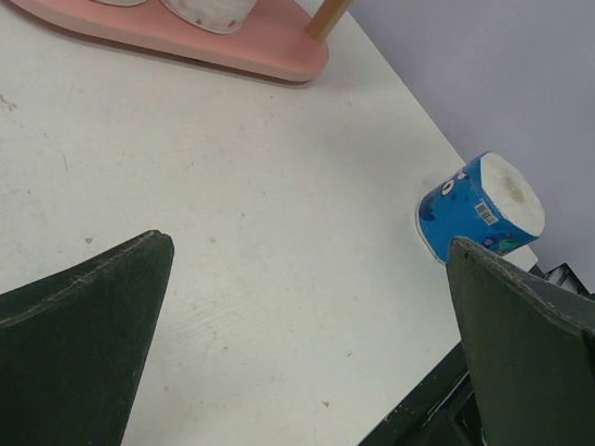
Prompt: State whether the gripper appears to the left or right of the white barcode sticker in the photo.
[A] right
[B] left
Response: B

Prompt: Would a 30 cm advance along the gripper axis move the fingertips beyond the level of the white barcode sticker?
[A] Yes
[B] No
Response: A

